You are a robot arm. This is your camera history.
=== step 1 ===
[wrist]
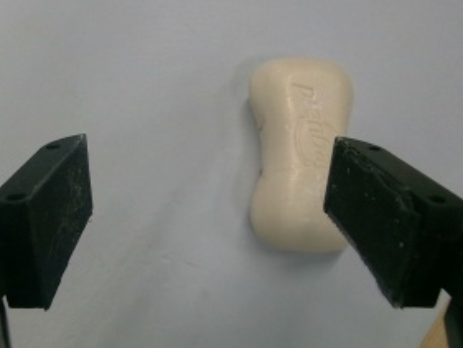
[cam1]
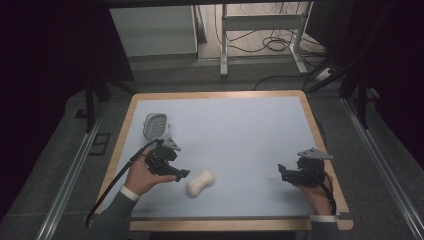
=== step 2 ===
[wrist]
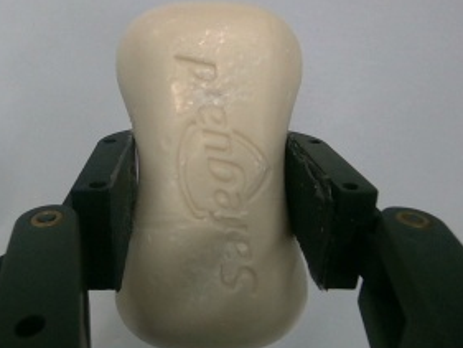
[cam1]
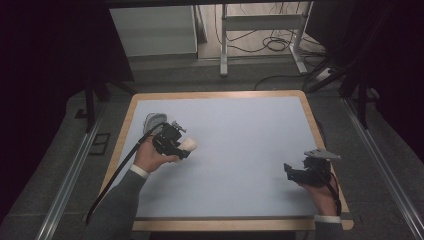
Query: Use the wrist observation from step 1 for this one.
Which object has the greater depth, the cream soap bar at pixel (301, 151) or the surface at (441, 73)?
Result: the surface at (441, 73)
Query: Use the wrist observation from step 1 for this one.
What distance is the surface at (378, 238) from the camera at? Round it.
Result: 4 inches
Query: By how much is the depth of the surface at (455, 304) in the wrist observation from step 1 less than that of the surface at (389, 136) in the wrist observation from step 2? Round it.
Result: 5 inches
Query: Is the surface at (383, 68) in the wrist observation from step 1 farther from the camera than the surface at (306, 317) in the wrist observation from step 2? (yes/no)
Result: yes
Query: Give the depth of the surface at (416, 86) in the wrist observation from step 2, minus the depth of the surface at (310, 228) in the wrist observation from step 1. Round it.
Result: 2 inches
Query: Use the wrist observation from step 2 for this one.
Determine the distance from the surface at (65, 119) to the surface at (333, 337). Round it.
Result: 7 inches
